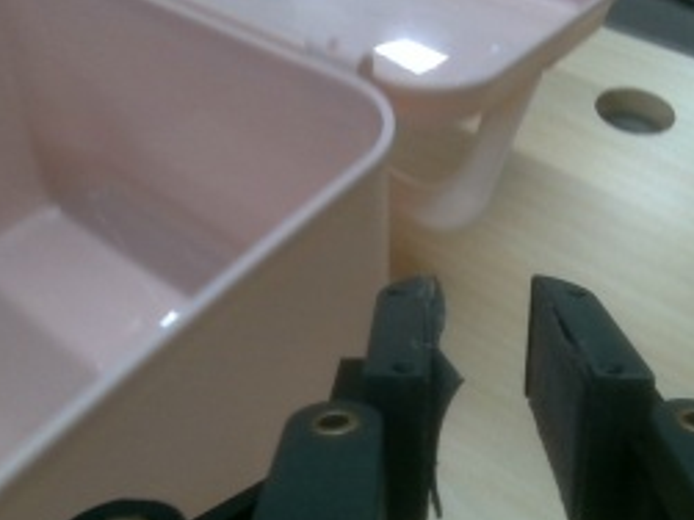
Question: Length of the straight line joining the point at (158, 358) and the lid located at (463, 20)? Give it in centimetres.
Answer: 21.6 centimeters

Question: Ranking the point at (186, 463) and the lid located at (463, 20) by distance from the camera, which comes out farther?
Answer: The lid located at (463, 20)

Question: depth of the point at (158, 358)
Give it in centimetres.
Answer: 11.8 centimeters

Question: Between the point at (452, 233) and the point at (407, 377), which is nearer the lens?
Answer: The point at (407, 377)

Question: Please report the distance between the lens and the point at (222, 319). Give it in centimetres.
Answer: 12.9 centimeters

